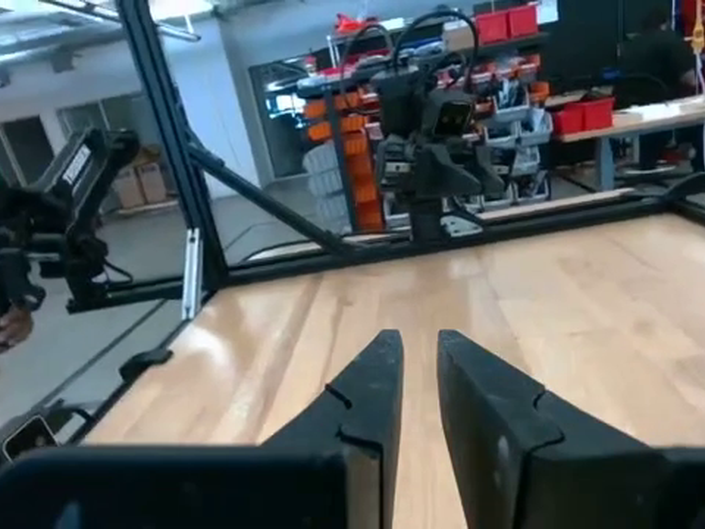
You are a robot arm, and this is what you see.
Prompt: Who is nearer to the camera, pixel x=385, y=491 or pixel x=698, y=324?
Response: pixel x=385, y=491

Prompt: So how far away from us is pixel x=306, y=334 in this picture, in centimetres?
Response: 56.2 centimeters

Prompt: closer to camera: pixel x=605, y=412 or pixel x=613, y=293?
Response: pixel x=605, y=412

